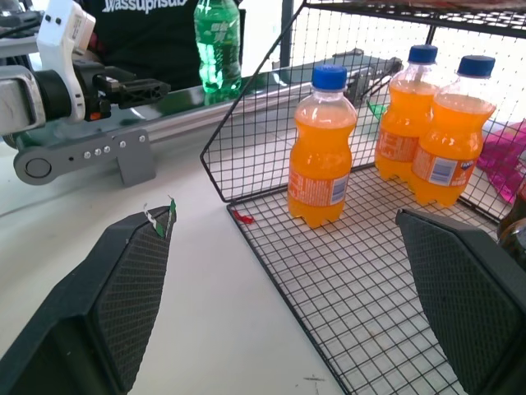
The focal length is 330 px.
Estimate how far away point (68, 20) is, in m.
0.290
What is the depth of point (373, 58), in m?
0.640
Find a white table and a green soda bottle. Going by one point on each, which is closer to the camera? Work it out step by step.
White table: pixel (205, 329), depth ≈ 24.6 cm
Green soda bottle: pixel (218, 45), depth ≈ 45.8 cm
Depths: 24.6 < 45.8
Closer to the camera: white table
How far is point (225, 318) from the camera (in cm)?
25.3
